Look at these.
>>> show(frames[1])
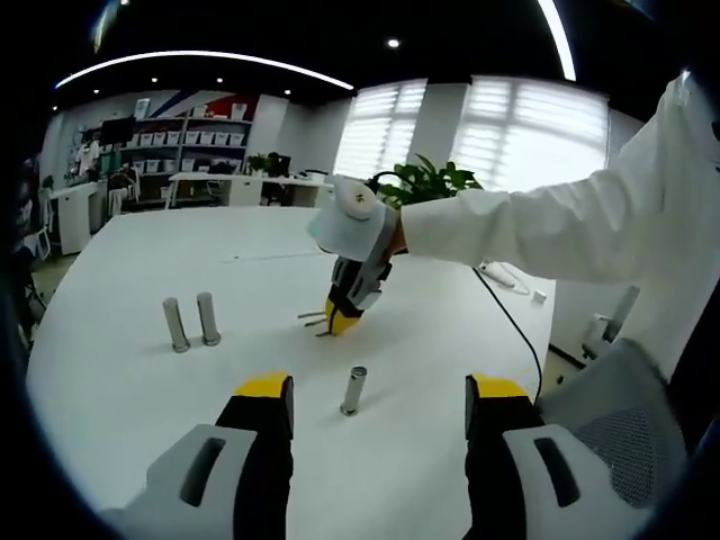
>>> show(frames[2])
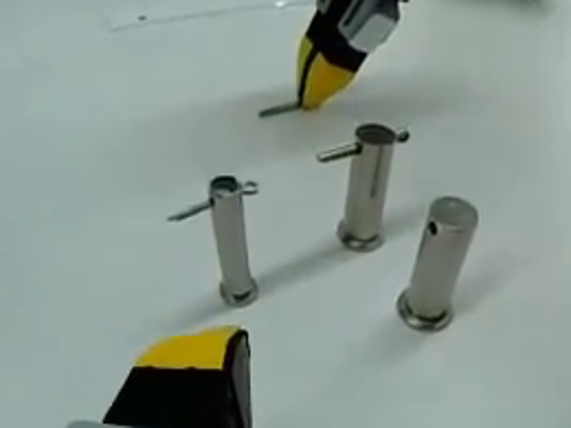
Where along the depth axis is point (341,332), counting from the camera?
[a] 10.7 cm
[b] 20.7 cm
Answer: b
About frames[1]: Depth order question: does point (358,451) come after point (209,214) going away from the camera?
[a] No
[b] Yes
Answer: a
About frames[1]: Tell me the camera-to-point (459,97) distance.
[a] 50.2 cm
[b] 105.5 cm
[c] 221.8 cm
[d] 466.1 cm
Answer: c
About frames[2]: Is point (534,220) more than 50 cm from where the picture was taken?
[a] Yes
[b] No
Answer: b
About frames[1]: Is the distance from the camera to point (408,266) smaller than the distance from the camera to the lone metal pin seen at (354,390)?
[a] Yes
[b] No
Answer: b
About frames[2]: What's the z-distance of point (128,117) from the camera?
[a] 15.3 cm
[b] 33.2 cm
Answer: b
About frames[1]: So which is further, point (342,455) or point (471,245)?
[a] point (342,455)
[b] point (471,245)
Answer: b
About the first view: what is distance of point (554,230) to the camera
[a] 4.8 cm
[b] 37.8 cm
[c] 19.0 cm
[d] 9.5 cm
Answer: c
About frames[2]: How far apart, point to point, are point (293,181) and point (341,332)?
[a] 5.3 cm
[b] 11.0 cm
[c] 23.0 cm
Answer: b
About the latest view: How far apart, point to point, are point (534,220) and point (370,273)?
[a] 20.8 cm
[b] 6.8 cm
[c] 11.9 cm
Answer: c
